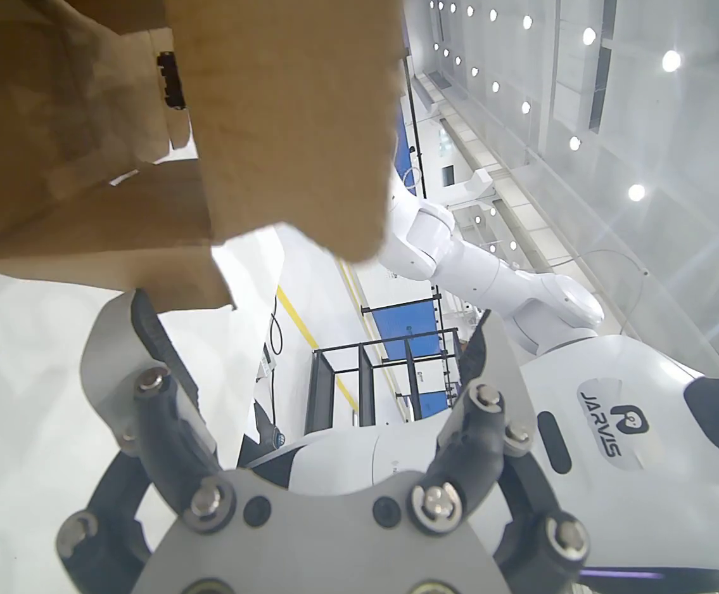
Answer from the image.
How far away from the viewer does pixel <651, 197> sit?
About 366.5 cm
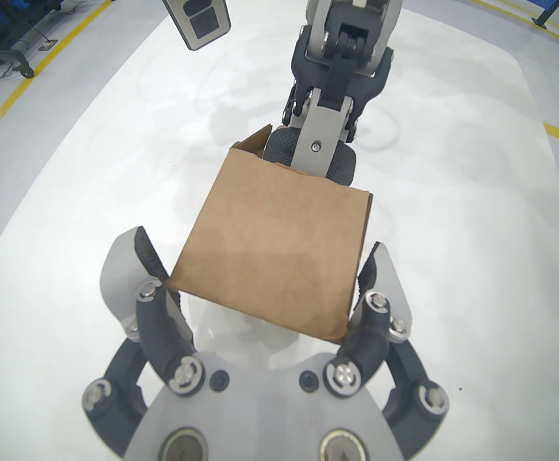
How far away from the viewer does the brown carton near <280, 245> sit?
About 9.9 cm
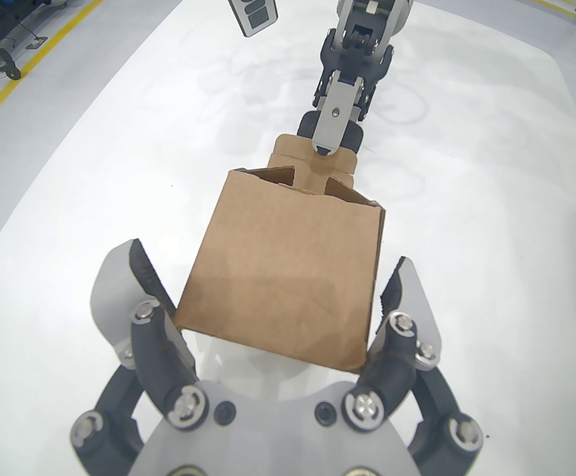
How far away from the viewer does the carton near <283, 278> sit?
About 10.0 cm
